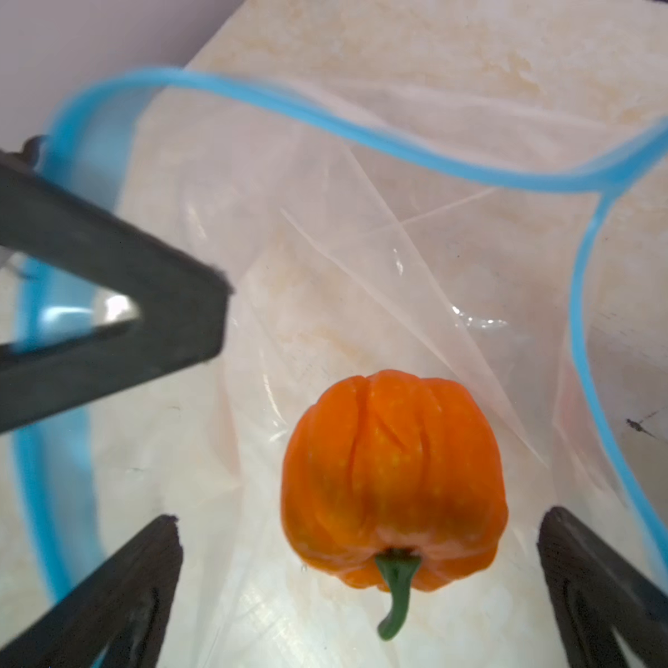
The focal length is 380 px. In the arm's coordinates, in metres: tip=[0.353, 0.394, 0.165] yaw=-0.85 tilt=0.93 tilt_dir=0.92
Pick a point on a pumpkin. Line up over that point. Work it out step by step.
Pumpkin: pixel (393, 480)
Spot straight below the gripper: (361, 529)
Gap right in the picture ~ 0.008 m
Gap up in the picture ~ 0.011 m
Picture right, in the arm's axes = (cos(yaw), sin(yaw)) = (cos(-0.85), sin(-0.85)) = (0.660, -0.751)
Picture up, in the arm's axes = (-sin(yaw), cos(yaw)) = (0.751, 0.660)
Move = gap right * picture right + gap up * picture up = 0.008 * (0.660, -0.751) + 0.011 * (0.751, 0.660) = (0.014, 0.001) m
Goal = tip + move = (0.353, 0.394) + (0.014, 0.001) = (0.367, 0.395) m
Length of the move = sqrt(0.014**2 + 0.001**2) = 0.014 m
Lined up to begin with (within 0.02 m)? 0.014 < 0.02, so yes
